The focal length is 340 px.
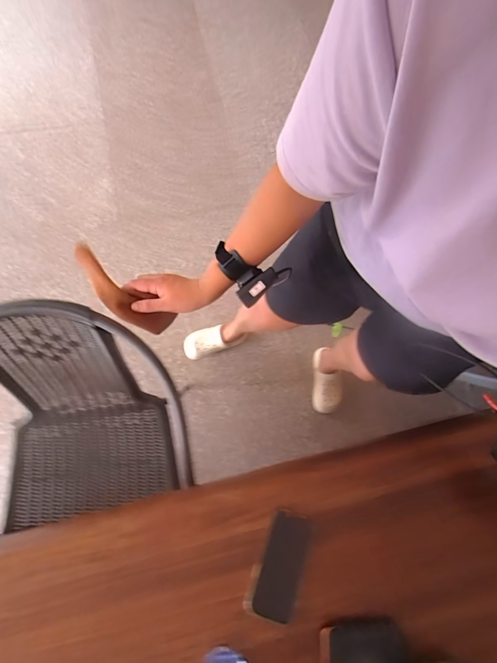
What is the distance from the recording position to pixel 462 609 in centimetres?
55.5

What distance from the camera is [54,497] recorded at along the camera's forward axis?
83.7 centimetres

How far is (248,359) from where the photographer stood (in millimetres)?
1363

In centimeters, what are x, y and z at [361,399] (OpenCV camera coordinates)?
(45.2, 27.5, 135.5)

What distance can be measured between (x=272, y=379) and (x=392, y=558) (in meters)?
0.812

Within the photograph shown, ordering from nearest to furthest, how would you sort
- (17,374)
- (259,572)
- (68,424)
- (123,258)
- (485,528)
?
(259,572)
(485,528)
(17,374)
(68,424)
(123,258)

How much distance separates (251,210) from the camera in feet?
1.444

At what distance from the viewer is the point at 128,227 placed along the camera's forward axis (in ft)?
4.873

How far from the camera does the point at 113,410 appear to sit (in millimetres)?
883

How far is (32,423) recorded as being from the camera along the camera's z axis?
0.866 m

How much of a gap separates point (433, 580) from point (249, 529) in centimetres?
32.3

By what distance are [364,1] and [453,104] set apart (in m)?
0.077

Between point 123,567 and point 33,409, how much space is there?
1.575 ft

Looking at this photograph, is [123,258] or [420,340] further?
[123,258]

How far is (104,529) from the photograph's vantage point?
54.6 cm

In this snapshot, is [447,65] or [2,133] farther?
[2,133]

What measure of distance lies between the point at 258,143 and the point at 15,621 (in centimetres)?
188.3

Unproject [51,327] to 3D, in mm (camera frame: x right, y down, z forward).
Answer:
(-386, -7, 659)

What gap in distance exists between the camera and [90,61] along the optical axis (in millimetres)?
1772

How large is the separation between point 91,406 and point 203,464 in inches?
20.69

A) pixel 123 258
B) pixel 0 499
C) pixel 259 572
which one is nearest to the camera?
pixel 259 572

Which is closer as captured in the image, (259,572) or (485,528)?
(259,572)

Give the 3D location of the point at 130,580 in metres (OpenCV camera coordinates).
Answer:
(-0.183, 0.385, 0.522)
